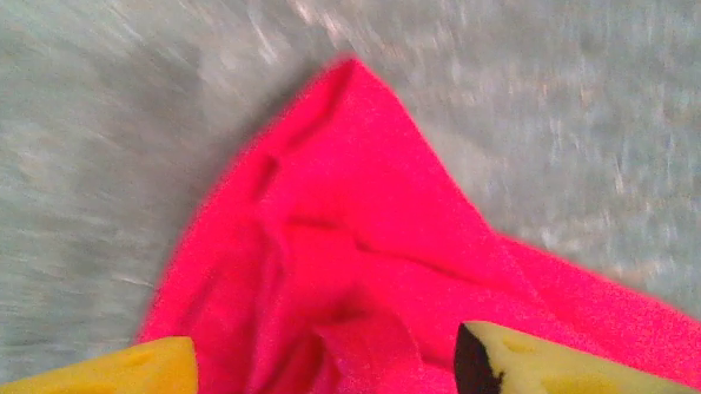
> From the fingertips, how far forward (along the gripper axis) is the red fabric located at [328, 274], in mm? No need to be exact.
About 71mm
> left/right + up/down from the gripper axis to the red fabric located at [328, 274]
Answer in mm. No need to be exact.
1mm to the right, 36mm down
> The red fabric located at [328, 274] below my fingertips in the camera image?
No
